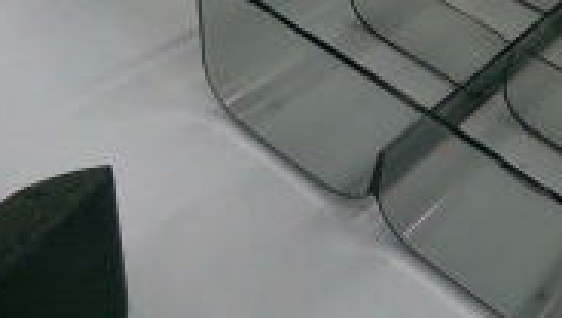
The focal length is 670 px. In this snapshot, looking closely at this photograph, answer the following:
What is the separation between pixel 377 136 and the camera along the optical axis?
0.146 m

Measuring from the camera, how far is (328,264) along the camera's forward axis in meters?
0.163

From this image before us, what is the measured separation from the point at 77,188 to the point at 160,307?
0.242 ft

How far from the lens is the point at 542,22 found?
0.190 metres

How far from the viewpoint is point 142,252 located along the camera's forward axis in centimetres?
16.4

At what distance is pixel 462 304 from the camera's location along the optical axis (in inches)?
6.14

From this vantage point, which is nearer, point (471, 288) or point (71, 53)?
point (471, 288)

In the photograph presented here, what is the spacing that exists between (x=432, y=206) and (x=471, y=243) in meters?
0.012

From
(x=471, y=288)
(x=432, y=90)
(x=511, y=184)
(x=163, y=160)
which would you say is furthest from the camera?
(x=432, y=90)

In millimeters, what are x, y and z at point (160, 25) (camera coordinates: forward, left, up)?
(219, 37, 42)

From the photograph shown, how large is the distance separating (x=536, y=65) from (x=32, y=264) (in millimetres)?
150

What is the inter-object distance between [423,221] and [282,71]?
0.048 metres

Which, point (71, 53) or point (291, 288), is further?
point (71, 53)

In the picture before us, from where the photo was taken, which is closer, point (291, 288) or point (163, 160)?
point (291, 288)

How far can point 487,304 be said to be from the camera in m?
0.152

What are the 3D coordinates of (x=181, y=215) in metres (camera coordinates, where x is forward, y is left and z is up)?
(0.171, 0.024, -0.014)

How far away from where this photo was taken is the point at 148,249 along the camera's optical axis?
16.4 cm

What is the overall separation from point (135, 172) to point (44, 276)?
10.3 centimetres

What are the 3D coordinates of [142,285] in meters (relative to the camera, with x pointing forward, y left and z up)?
(0.158, 0.031, -0.029)

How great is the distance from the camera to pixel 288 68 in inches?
6.13

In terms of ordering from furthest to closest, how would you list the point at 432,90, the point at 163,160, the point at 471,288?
the point at 432,90 > the point at 163,160 > the point at 471,288

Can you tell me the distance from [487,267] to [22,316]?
0.100 meters

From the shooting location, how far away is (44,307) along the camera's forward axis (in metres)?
0.078
